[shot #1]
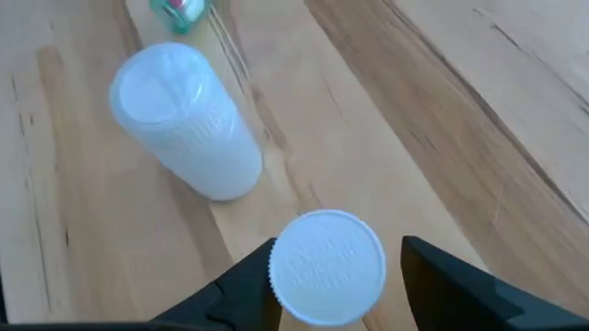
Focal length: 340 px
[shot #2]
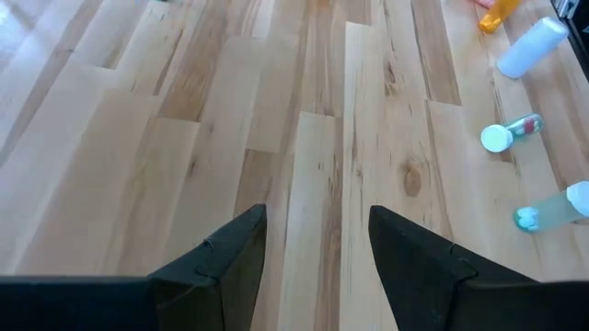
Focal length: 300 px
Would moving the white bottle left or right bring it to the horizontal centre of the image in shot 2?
Left
